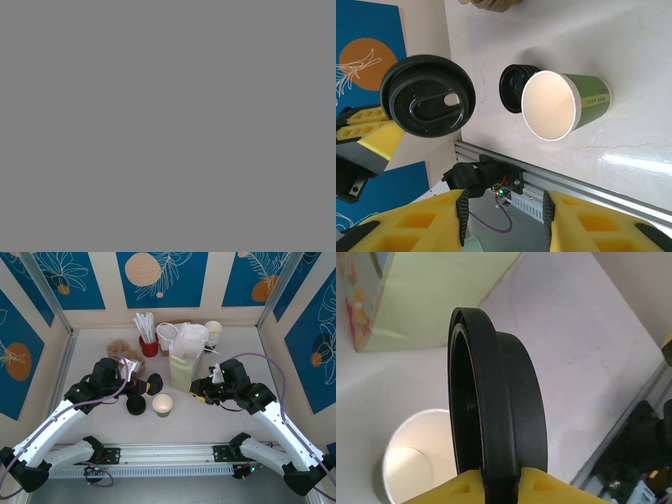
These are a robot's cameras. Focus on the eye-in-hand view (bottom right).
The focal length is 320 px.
* **viewer distance to the cup @ (x=422, y=452):** 34.6 centimetres
* **depth of the spot at (x=411, y=427):** 26.1 centimetres
* **the spot at (x=441, y=376) depth from viewpoint:** 39.3 centimetres
* **the cup @ (x=422, y=452) / the spot at (x=630, y=334) distance:** 49.4 centimetres
* **distance camera to the spot at (x=454, y=461):** 36.2 centimetres
* **the spot at (x=605, y=267) camera depth:** 73.2 centimetres
* **the spot at (x=357, y=448) camera depth:** 31.6 centimetres
* **the spot at (x=361, y=308) observed depth:** 31.2 centimetres
